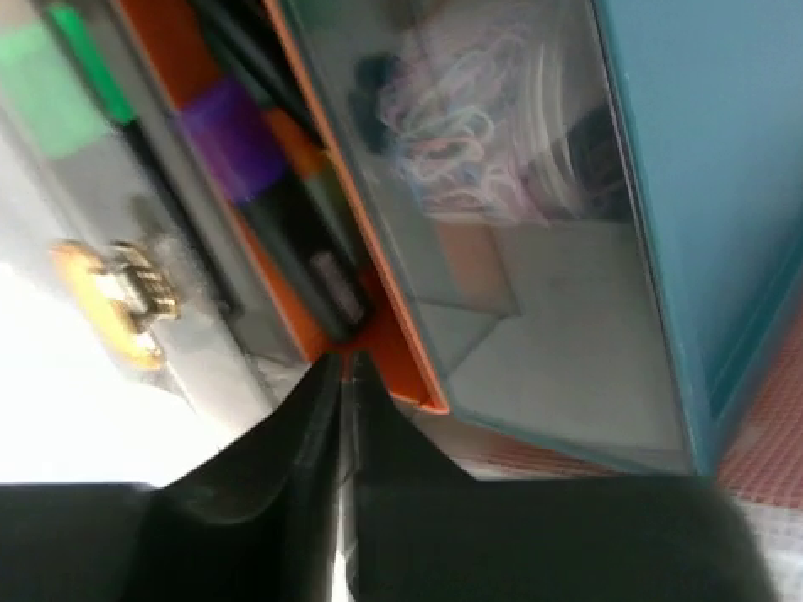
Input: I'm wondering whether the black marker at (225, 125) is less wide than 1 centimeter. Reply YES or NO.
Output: NO.
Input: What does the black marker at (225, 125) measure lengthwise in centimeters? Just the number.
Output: 10.0
